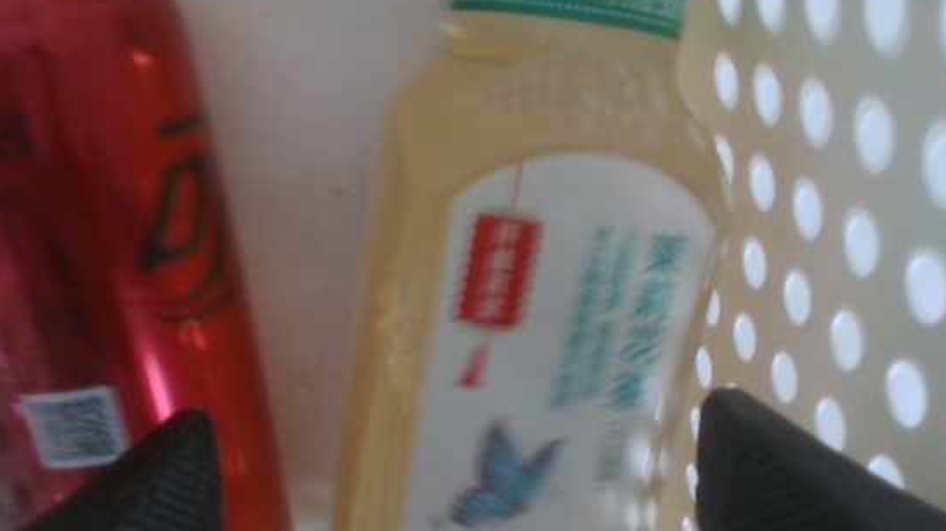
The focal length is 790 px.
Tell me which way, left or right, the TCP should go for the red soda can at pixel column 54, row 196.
The answer is left.
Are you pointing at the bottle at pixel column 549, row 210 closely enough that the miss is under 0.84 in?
No.
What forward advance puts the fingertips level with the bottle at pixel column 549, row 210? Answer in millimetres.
42 mm from the fingertips.
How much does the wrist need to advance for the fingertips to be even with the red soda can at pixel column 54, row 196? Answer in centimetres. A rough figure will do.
6 cm.
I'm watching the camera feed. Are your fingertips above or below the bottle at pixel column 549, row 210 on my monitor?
In the image, the fingertips are below the bottle at pixel column 549, row 210.
